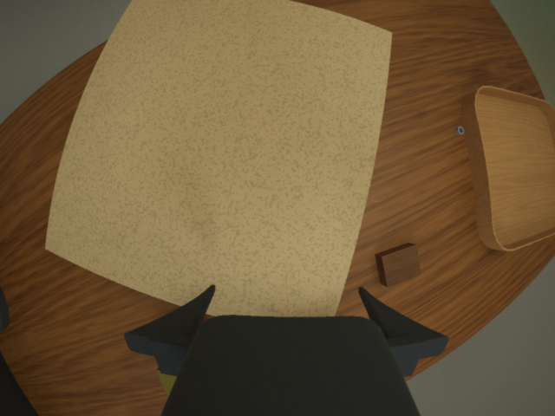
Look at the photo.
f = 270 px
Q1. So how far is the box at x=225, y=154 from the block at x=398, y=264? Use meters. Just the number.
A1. 0.186

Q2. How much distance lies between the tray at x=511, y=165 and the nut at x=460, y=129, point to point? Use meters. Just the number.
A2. 0.105

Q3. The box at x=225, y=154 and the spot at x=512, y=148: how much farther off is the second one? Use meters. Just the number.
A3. 0.086

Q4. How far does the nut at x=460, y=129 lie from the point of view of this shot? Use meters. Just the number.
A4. 0.254

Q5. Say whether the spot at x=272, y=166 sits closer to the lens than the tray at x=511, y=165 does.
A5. yes

